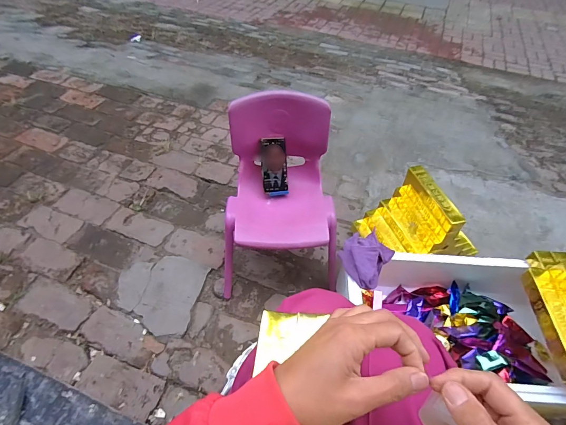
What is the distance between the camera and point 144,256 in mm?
1042

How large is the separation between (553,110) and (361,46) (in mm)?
1373

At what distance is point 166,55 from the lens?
1.946 m

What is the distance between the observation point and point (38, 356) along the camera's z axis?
0.833m

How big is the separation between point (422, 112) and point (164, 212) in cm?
139.6

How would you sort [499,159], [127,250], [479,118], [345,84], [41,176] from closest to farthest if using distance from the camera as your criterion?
[127,250] < [41,176] < [499,159] < [479,118] < [345,84]

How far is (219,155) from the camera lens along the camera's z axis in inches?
52.57

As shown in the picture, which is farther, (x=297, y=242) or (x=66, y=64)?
(x=66, y=64)

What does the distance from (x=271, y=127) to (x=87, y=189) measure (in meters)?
0.787

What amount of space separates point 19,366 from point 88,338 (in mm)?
160

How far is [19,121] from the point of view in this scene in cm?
139.7

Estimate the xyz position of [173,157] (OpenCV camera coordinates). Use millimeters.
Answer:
(-451, -225, 1301)

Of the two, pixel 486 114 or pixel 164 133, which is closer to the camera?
pixel 164 133

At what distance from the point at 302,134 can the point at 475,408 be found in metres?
0.752

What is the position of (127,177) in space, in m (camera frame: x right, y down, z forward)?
(-0.607, -0.135, 1.233)

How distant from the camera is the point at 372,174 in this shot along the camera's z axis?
1.268 meters

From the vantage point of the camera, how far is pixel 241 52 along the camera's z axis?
7.162 feet

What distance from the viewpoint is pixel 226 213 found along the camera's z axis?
33.58 inches

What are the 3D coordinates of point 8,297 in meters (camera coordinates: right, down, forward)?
(-0.811, 0.251, 0.930)

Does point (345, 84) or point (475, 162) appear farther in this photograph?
point (345, 84)

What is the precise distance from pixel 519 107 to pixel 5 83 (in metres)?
2.785

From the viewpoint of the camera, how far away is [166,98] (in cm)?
156.5

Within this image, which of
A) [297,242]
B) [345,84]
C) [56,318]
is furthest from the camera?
[345,84]
